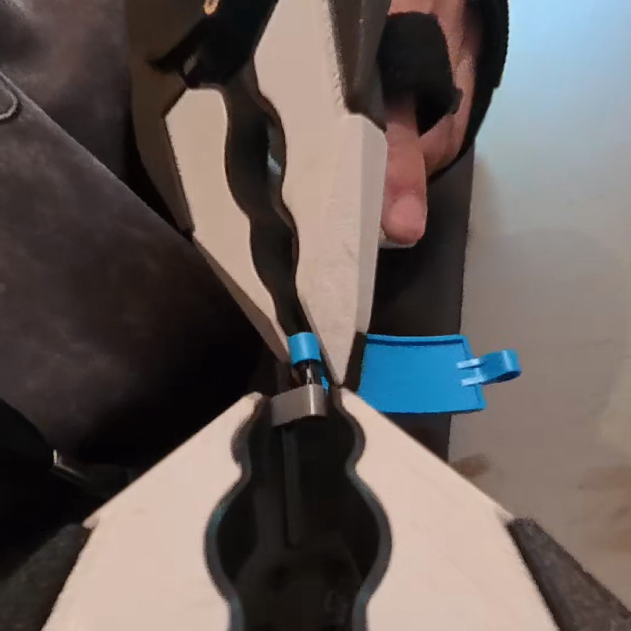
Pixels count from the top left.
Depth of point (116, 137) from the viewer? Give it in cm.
33.7 centimeters
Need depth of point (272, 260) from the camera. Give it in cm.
18.0 centimeters
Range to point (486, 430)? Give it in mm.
221 millimeters
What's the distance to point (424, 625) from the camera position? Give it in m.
0.071 meters
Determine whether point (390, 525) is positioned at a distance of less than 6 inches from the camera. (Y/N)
Y
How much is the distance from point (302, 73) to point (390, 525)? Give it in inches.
4.9 inches
